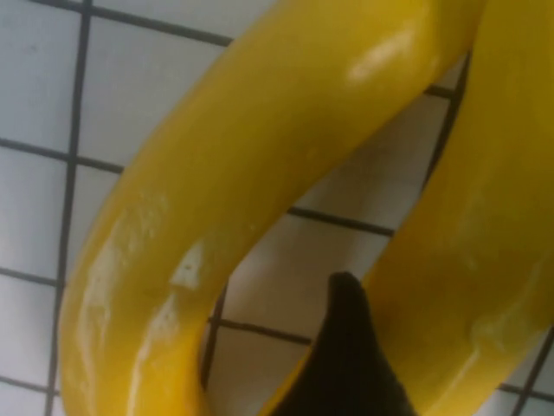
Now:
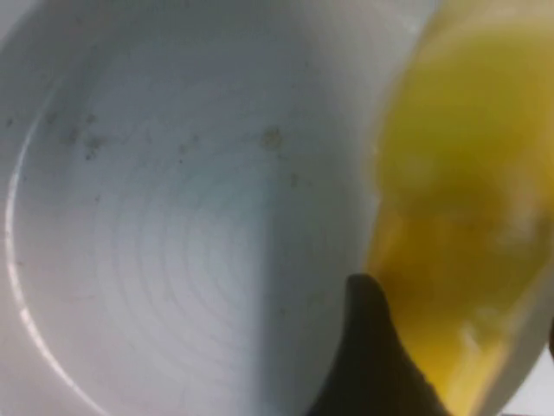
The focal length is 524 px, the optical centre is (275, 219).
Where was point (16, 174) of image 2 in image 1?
out of view
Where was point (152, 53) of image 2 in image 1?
out of view
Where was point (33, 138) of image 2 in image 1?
out of view
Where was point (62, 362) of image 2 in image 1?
out of view
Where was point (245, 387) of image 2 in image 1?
out of view
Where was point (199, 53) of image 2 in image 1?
out of view
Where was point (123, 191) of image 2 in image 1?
out of view
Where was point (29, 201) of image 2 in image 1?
out of view
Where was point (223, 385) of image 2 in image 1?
out of view
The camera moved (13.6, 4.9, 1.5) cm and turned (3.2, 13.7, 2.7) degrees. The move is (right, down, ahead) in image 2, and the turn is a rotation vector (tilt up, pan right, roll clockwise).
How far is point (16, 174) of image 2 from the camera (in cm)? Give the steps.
In image 1: out of view, so can't triangulate
Estimated depth ≈ 14.7 cm
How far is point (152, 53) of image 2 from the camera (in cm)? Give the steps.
In image 1: out of view, so can't triangulate
Estimated depth ≈ 14.5 cm
